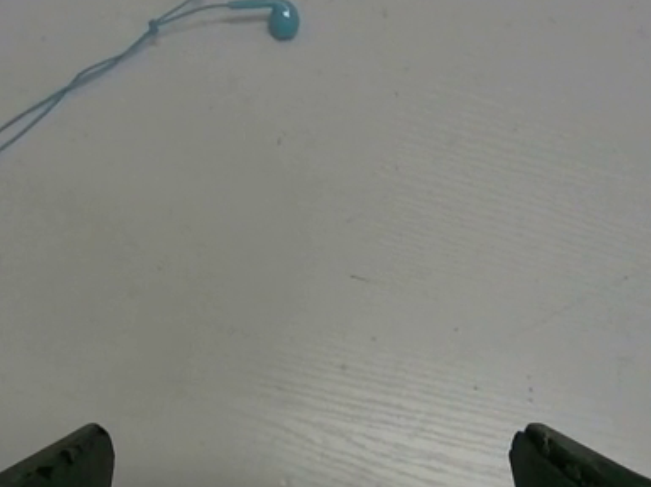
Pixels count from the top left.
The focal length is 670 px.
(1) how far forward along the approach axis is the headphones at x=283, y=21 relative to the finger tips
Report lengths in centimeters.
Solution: About 26.9 centimeters.
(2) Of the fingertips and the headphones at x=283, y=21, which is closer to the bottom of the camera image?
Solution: The fingertips.
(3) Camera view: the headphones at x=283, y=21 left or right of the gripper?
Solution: Left.
